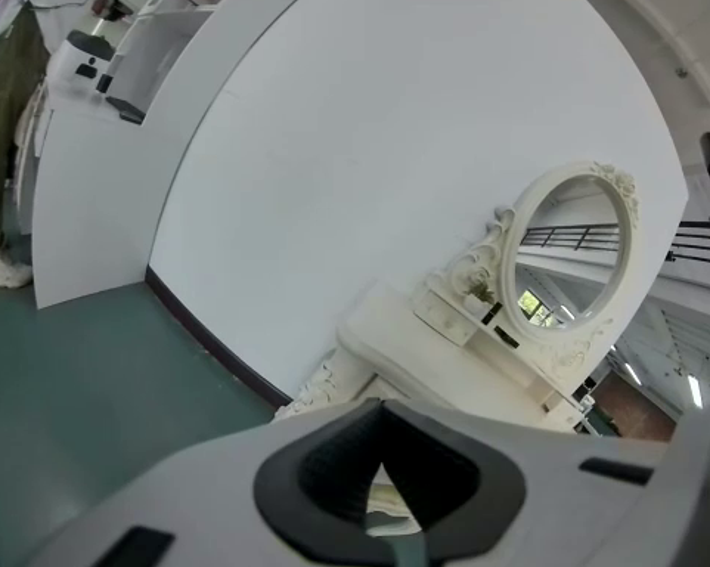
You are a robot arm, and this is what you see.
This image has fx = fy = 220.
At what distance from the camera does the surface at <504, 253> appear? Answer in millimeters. ~576 mm.
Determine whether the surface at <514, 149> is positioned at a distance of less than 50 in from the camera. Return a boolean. True
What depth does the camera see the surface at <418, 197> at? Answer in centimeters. ~63.9 cm.
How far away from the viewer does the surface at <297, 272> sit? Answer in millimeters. ~769 mm.
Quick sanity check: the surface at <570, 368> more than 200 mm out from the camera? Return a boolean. True
